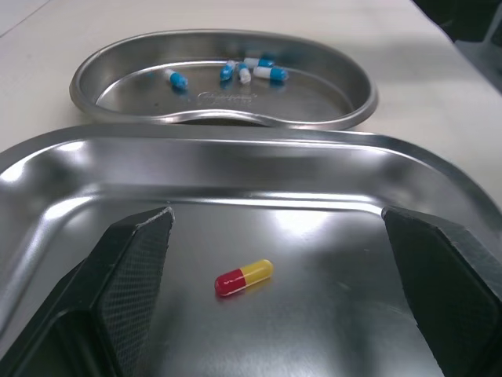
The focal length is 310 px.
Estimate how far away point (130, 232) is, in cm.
7.2
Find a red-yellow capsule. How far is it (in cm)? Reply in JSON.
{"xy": [244, 276], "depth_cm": 11.9}
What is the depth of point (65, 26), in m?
0.29
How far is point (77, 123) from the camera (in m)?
0.18
